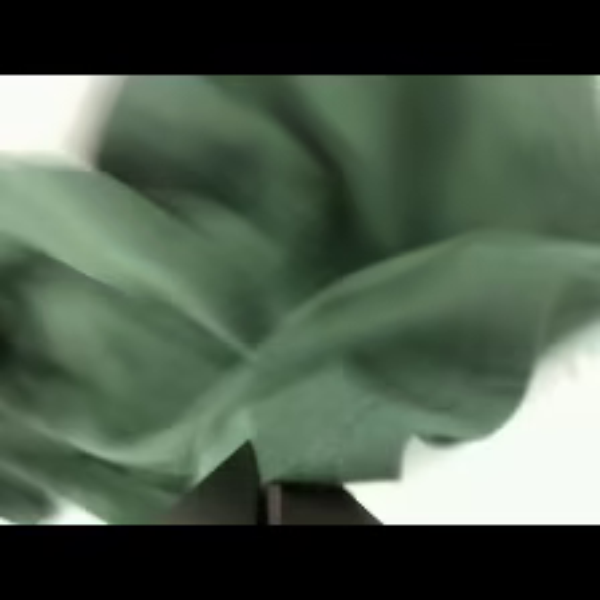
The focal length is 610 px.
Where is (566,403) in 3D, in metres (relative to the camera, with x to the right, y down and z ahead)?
(0.107, 0.025, 0.216)

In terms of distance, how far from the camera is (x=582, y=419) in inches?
8.41

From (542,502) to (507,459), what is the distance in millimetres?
19

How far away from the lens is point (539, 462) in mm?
228

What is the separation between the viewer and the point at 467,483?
250 millimetres

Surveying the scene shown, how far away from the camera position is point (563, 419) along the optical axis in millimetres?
218

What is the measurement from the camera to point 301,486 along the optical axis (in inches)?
5.92

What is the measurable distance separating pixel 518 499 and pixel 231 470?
0.13 meters

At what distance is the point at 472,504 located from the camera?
251 mm

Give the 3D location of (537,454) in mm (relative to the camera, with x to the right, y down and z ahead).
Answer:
(102, 45, 227)

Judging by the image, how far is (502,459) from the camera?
0.778 ft

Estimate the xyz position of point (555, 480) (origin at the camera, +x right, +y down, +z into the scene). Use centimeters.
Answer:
(10.8, 5.4, 22.5)

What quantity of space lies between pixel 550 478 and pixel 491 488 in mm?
24

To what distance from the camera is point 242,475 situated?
15.9cm

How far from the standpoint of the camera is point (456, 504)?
0.840ft
